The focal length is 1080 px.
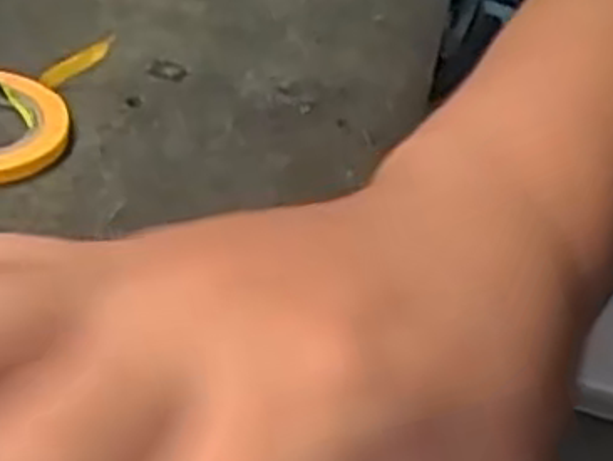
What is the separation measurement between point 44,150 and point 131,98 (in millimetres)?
47

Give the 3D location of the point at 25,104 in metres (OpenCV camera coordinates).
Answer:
(-0.096, -0.043, 0.366)

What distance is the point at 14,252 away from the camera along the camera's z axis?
18.9cm

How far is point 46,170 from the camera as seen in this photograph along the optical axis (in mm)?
345

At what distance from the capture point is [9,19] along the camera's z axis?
1.385 ft

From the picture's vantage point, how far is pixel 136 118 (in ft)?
1.229

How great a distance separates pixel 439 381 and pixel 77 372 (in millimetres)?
56

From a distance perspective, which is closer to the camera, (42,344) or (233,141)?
(42,344)

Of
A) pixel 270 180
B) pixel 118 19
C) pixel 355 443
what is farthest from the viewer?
pixel 118 19

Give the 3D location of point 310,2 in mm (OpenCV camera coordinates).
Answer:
(1, -96, 460)

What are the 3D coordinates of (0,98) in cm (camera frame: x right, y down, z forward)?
(-10.6, -4.6, 37.1)

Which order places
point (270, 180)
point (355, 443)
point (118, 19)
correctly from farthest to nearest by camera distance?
1. point (118, 19)
2. point (270, 180)
3. point (355, 443)

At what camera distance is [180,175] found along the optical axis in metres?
0.358

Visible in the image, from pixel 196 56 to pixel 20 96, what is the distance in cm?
7.3

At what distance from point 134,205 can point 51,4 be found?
13.4 centimetres

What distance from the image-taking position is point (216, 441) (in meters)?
0.153

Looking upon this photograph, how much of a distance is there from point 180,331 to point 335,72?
262 millimetres

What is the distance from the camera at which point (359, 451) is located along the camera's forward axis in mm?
159

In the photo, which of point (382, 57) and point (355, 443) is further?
point (382, 57)

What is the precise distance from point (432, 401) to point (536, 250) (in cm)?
6.2

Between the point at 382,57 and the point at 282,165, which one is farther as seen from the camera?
the point at 382,57

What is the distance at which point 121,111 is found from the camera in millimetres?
375

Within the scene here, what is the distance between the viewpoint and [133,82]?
391mm
